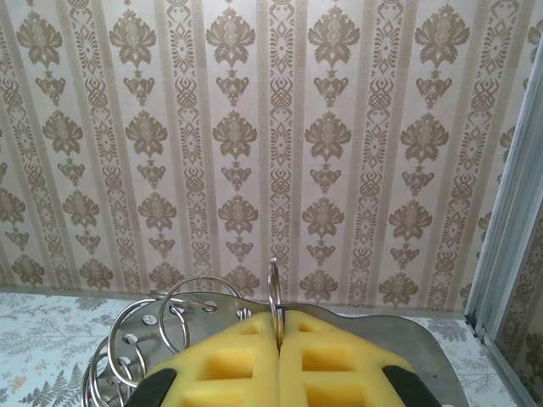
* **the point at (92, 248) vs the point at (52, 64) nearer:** point at (52, 64)
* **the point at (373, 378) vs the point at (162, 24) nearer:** point at (373, 378)
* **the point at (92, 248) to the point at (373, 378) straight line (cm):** 66
